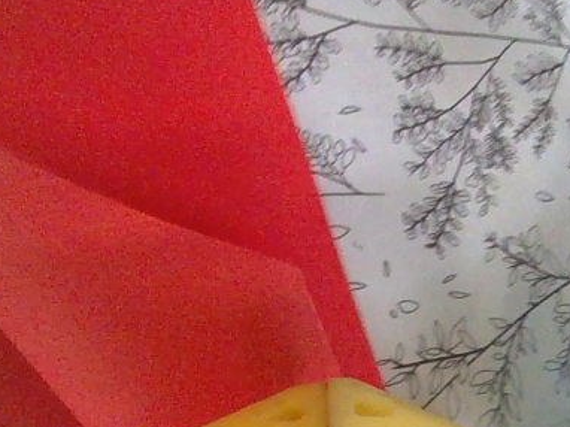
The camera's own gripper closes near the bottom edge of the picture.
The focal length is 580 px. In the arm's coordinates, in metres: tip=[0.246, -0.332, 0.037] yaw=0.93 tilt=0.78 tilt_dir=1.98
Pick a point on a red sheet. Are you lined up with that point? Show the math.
Red sheet: at (120, 78)
Where the gripper would land if lowered vertically: (279, 396)
Gap right in the picture ≈ -0.033 m
Gap up in the picture ≈ 0.058 m
Picture right, in the arm's axes = (cos(yaw), sin(yaw)) = (cos(0.93), sin(0.93)) = (0.598, 0.802)
Picture up, in the arm's axes = (-sin(yaw), cos(yaw)) = (-0.802, 0.598)
Move = gap right · picture right + gap up · picture up = -0.033 · (0.598, 0.802) + 0.058 · (-0.802, 0.598) = (-0.066, 0.008) m
Target = tip + move = (0.246, -0.332) + (-0.066, 0.008) = (0.180, -0.324) m
Distance to move = √((-0.066)² + 0.008²) = 0.066 m
Lined up (within 0.02 m)? 0.066 ≥ 0.02, so no
